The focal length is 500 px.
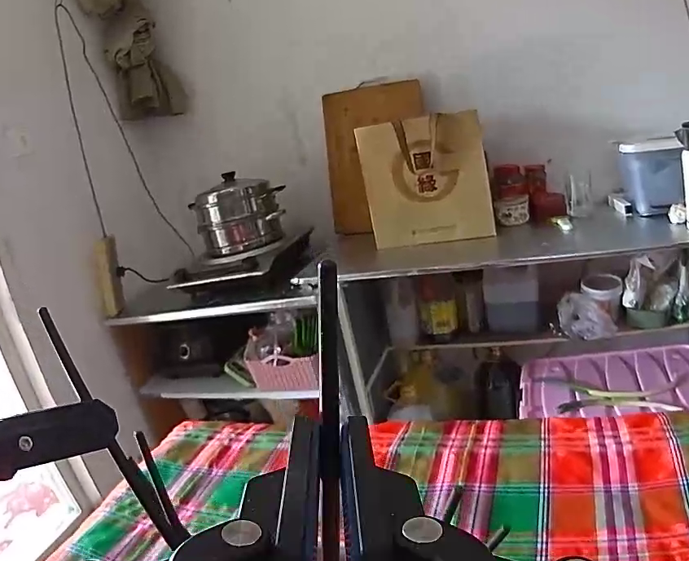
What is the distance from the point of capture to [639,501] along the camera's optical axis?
35.2 centimetres

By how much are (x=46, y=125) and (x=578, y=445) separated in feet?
4.815

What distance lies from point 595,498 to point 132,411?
1.425 m

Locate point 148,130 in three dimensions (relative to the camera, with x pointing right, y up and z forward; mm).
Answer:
(-680, 535, 1611)

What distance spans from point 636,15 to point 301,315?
4.289ft

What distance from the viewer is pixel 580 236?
108.3 centimetres

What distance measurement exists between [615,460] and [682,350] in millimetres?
1029

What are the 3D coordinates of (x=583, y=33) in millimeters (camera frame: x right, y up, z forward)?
(692, 716, 1203)

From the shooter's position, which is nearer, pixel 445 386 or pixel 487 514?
pixel 487 514

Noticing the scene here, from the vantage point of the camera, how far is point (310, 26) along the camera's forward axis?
4.716 ft

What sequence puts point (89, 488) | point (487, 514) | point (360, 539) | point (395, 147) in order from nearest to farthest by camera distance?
point (360, 539), point (487, 514), point (395, 147), point (89, 488)

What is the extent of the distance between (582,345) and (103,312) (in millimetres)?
1422

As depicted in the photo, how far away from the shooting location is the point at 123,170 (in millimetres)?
1489

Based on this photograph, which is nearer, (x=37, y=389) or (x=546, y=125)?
(x=37, y=389)

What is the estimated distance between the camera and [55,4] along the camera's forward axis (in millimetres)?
1199

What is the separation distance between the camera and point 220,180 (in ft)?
5.514

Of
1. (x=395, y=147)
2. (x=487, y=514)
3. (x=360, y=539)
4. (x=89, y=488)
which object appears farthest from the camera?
(x=89, y=488)

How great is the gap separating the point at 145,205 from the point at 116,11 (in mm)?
709

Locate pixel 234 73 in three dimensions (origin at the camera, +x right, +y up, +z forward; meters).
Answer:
(-0.359, 0.694, 1.551)

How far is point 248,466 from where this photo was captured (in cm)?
54.2

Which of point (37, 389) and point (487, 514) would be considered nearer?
point (487, 514)

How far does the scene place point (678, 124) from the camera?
118.8cm

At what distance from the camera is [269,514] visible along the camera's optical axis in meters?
0.083
